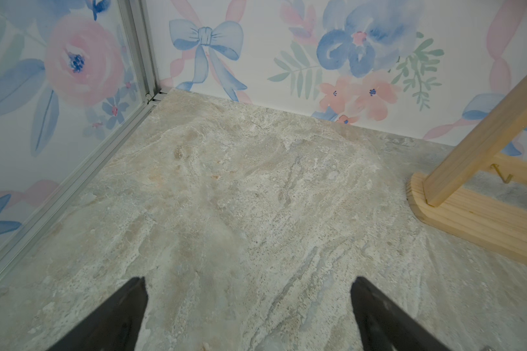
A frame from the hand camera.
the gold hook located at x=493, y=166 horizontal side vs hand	right
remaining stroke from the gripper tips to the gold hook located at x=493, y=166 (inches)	6.4
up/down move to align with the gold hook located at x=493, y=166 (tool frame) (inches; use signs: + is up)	-1.2
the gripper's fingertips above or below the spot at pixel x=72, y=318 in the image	above
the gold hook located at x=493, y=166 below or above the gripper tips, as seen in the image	above
